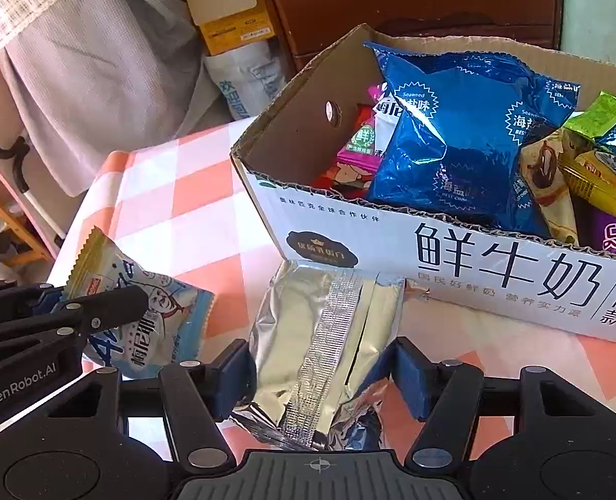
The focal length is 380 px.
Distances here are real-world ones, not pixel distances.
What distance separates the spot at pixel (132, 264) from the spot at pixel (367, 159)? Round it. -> 13 centimeters.
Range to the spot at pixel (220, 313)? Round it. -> 23 centimeters.
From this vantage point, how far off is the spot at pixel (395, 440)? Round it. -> 16 centimeters.
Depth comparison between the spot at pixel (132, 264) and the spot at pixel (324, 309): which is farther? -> The spot at pixel (132, 264).
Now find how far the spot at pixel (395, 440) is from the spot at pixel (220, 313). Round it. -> 12 centimeters.
